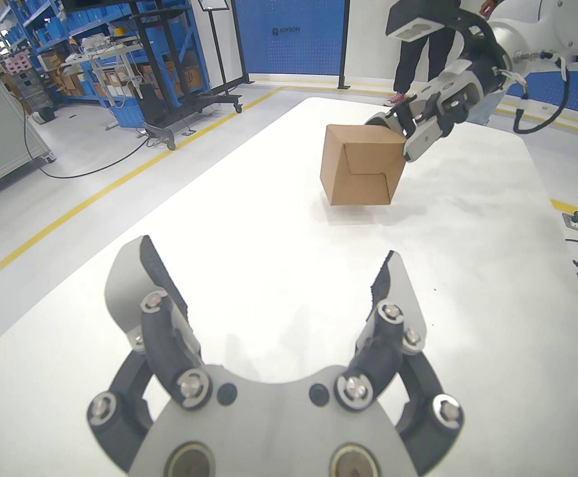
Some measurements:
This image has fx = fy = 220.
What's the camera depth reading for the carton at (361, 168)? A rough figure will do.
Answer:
10 in
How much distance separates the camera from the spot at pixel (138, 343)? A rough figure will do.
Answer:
3 in
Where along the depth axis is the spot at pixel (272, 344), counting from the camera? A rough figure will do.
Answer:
8 in
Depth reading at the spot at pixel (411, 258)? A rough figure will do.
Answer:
11 in
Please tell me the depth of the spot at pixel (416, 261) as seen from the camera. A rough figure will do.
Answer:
11 in
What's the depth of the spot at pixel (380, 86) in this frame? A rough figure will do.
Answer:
101 in
